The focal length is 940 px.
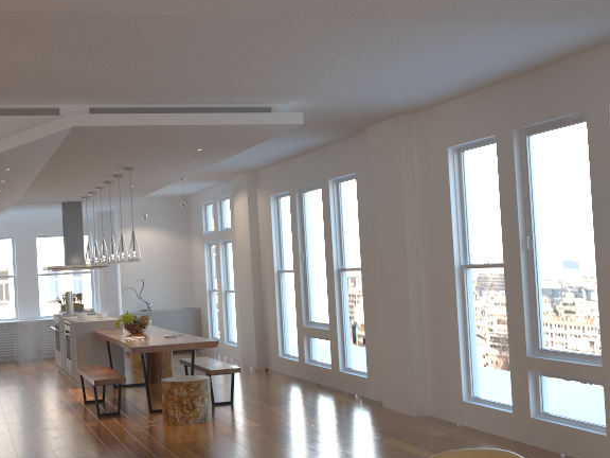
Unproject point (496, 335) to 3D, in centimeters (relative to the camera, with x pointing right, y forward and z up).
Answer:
(151, 758, -85)

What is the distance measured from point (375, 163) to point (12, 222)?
29.9ft

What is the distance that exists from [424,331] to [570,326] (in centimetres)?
203

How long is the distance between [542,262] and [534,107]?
3.66 ft

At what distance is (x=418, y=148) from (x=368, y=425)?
2480mm

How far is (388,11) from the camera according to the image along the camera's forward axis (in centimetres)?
458

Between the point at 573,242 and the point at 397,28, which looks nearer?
the point at 397,28

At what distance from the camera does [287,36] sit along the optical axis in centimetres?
529

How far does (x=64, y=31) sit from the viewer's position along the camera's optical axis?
4825mm

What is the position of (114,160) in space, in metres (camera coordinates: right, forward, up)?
(-1.85, 9.07, 0.67)

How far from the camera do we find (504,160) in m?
7.23

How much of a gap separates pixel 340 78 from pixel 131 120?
5.21ft

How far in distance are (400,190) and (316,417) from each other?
7.30 ft

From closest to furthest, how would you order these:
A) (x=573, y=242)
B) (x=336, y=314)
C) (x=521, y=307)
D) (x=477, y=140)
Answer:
1. (x=573, y=242)
2. (x=521, y=307)
3. (x=477, y=140)
4. (x=336, y=314)

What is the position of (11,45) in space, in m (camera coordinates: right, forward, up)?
(-1.60, 5.03, 1.00)

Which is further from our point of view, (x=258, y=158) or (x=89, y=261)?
(x=89, y=261)

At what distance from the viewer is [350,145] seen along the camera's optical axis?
9.93 m

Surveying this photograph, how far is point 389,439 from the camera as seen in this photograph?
7.49 metres

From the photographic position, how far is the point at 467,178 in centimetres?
797

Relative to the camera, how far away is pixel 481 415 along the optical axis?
7.68 metres

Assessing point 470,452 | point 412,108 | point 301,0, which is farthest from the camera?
point 412,108

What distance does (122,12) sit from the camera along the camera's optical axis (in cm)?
426

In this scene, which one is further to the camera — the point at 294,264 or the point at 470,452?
the point at 294,264
